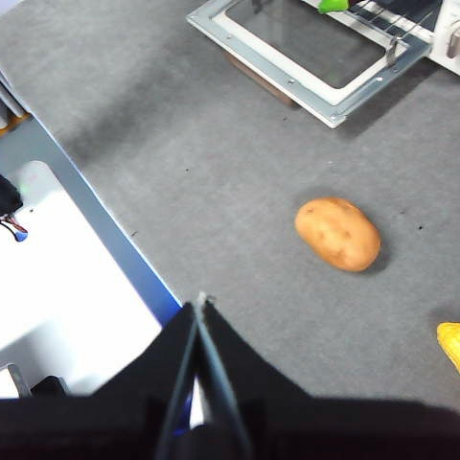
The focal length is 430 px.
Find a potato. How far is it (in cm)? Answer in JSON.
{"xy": [331, 224], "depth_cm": 43.3}
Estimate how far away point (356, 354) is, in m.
0.428
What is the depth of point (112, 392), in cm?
7.9
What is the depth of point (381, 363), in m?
0.419
